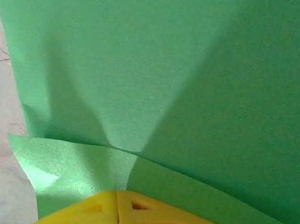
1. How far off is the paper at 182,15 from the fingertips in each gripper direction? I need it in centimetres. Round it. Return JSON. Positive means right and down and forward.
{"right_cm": 1, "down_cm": -6, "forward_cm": -1}
